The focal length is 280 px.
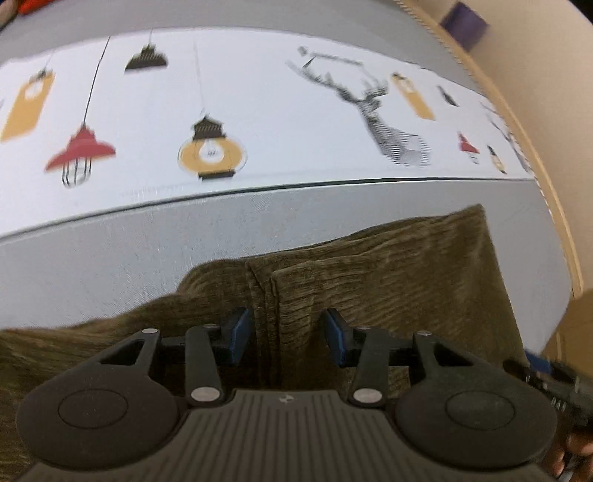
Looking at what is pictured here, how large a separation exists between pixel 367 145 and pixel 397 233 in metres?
0.169

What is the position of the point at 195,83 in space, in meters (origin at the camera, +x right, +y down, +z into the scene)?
(-0.108, -0.192, 0.266)

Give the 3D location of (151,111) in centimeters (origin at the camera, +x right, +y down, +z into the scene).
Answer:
(-14.3, -14.3, 23.5)

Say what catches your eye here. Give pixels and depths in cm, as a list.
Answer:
- printed white lamp-and-deer strip [259, 111]: 28.0 cm

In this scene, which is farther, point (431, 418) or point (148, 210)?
point (148, 210)

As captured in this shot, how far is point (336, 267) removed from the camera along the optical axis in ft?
0.553

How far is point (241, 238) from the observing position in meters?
0.226

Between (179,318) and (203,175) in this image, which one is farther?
(203,175)

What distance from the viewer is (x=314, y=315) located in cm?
15.6

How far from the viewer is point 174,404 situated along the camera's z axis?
0.053 metres

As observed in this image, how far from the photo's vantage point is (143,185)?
21.0cm

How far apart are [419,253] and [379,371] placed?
0.153 meters

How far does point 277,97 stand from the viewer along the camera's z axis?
0.973 ft

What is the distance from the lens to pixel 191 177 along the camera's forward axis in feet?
0.747

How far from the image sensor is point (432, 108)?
433 millimetres

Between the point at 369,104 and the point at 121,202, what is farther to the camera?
the point at 369,104

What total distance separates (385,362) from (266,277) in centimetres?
8.8

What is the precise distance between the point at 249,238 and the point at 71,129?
0.224 metres
